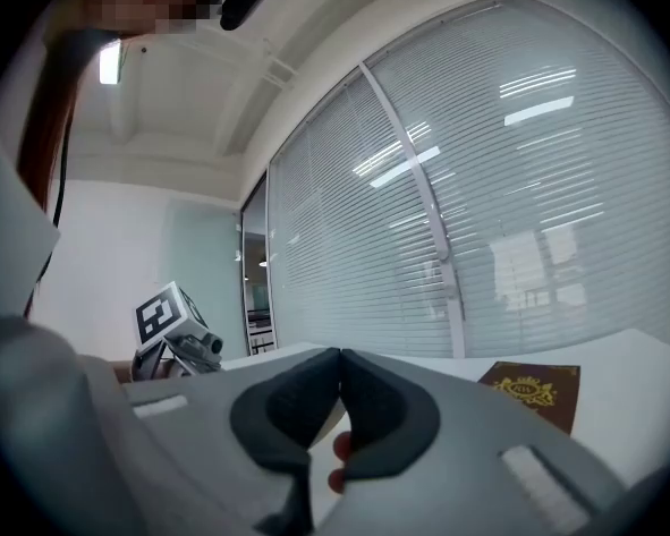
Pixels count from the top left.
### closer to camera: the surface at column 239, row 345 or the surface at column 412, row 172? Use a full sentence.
Between the surface at column 239, row 345 and the surface at column 412, row 172, the one that comes first in depth is the surface at column 412, row 172.

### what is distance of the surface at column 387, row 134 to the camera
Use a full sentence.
From the lens, the surface at column 387, row 134 is about 0.562 m away.

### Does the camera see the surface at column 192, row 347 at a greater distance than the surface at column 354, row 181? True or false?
False.

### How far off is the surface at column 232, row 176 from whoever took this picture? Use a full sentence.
The distance from the camera to the surface at column 232, row 176 is 2.127 m.

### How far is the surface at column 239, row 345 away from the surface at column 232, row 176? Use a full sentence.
Between the surface at column 239, row 345 and the surface at column 232, row 176, the distance is 2.295 m.

